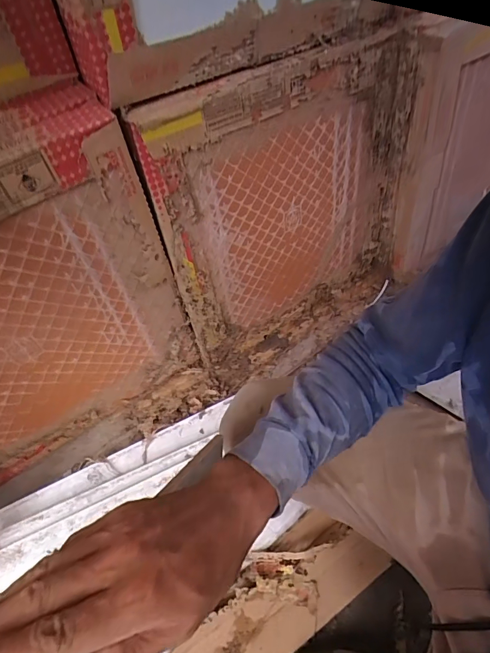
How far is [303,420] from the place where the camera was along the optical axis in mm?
340

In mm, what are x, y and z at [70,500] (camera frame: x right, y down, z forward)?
(-304, 303, 688)

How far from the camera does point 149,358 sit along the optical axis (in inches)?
30.61

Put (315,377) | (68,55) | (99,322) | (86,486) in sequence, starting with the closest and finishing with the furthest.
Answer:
(315,377) → (68,55) → (99,322) → (86,486)

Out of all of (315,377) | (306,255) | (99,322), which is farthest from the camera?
(306,255)

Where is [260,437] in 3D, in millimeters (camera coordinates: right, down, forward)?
(13, 93, 328)

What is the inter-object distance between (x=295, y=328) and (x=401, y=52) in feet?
1.84

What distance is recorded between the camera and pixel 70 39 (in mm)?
470

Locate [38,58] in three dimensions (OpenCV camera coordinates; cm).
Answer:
(-24.6, -32.0, 47.0)

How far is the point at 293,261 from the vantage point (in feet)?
2.72

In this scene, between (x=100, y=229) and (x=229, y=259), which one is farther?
(x=229, y=259)

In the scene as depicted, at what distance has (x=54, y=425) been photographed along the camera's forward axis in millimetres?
733

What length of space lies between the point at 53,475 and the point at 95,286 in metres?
0.42

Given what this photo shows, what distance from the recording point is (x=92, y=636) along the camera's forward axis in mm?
208

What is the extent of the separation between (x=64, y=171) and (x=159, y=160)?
129 mm

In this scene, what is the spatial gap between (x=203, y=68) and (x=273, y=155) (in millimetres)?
168

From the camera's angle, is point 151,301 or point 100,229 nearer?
point 100,229

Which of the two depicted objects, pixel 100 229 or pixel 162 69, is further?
pixel 100 229

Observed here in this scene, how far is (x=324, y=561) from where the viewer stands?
26.93 inches

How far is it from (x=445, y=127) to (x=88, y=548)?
857mm

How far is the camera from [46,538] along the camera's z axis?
0.66 m

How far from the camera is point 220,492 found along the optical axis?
0.29 metres

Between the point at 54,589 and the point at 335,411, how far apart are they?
0.799 feet
